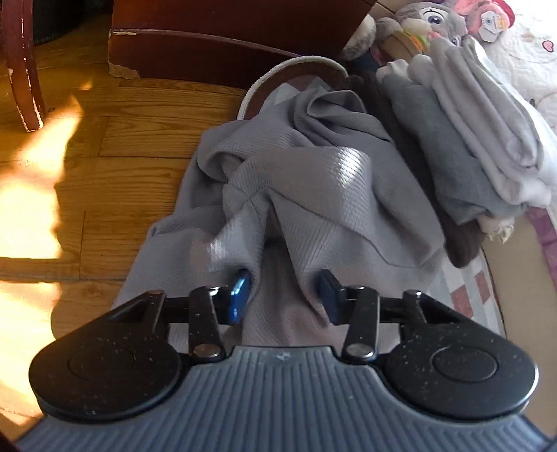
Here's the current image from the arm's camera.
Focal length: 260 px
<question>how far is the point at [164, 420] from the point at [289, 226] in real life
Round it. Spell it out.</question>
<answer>five inches</answer>
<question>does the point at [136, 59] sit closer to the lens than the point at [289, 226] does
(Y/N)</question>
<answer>N</answer>
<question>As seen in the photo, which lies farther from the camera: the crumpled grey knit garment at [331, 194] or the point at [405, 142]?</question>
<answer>the point at [405, 142]</answer>
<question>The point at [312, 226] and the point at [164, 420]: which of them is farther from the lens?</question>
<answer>the point at [312, 226]</answer>
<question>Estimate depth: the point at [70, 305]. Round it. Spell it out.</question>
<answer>six inches</answer>
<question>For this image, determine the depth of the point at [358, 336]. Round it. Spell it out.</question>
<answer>three inches</answer>
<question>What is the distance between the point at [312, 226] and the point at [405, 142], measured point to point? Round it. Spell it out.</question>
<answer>six inches</answer>
